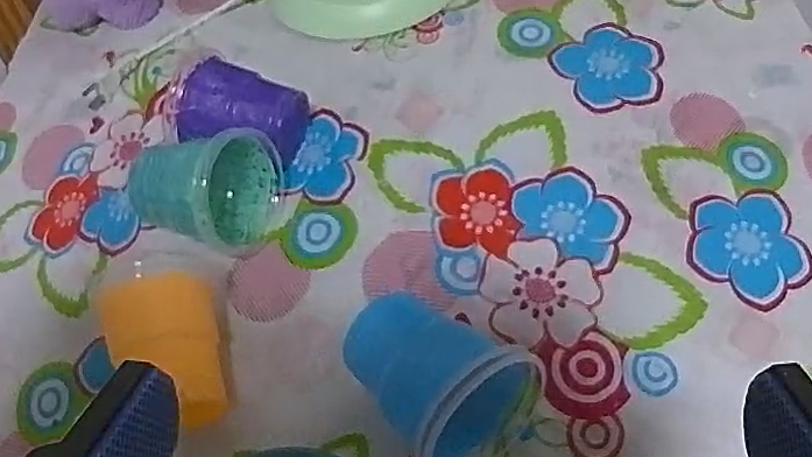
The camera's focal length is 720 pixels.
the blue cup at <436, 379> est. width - 57 millimeters
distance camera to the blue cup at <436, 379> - 299 millimeters
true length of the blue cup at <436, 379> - 90 millimeters
